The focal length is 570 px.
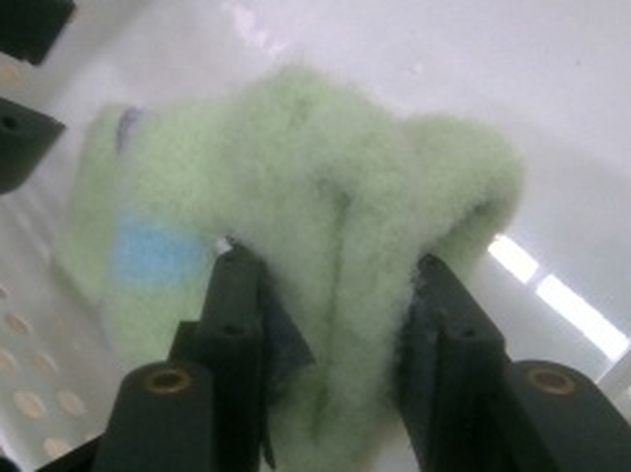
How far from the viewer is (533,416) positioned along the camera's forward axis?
0.214ft

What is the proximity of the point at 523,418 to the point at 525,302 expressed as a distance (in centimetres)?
9.0

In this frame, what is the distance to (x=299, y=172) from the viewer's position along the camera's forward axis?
8.4 centimetres

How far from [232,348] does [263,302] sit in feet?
0.051

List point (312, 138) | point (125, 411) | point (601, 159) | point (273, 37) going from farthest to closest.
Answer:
point (273, 37) > point (601, 159) > point (312, 138) > point (125, 411)

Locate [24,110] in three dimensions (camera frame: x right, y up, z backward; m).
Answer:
(-0.059, 0.026, -0.111)

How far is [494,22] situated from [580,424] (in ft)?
0.451

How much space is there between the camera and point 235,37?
19.2cm

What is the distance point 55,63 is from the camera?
0.192 metres

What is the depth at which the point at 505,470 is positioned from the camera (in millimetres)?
69

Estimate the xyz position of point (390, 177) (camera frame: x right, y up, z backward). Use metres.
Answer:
(0.010, 0.008, -0.080)

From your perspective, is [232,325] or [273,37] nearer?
[232,325]

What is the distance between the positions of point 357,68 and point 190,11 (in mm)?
67

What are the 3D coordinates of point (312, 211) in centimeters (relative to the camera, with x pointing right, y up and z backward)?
(-0.1, 0.4, -8.5)

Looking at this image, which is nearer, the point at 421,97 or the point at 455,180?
the point at 455,180

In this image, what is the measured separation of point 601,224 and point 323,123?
0.327 ft

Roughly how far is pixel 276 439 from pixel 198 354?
0.028 metres

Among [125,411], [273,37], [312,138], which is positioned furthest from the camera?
[273,37]

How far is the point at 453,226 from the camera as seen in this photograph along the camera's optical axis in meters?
0.093

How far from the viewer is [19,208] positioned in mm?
193

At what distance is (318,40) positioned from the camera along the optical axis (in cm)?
18.4

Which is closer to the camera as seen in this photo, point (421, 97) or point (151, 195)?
point (151, 195)

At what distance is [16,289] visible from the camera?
17.7 centimetres
